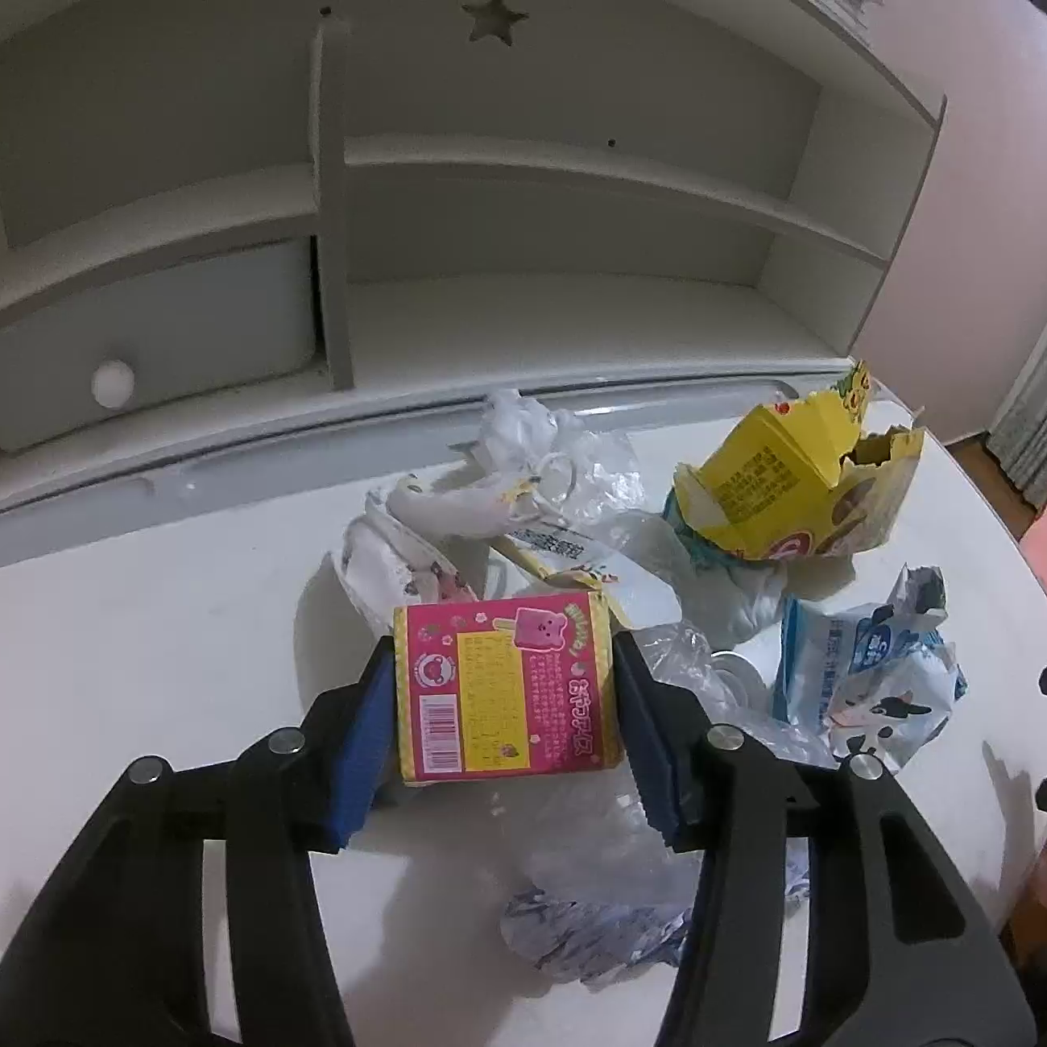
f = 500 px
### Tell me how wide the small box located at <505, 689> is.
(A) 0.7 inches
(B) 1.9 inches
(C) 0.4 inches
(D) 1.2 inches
B

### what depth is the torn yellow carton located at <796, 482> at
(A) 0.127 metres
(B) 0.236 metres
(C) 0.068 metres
A

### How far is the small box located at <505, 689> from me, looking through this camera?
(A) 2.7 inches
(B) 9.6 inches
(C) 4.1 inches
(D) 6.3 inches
C

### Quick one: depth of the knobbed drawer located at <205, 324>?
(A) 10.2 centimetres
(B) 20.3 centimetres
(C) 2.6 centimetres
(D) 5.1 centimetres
B

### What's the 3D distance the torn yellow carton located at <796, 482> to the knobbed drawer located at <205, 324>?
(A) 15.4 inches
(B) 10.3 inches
B

